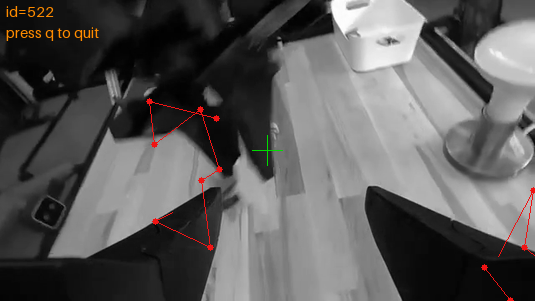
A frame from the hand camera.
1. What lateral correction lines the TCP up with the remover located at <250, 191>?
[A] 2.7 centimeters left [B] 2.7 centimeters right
A
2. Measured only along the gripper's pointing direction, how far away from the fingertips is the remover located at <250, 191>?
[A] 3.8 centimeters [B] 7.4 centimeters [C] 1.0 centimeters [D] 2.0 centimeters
B
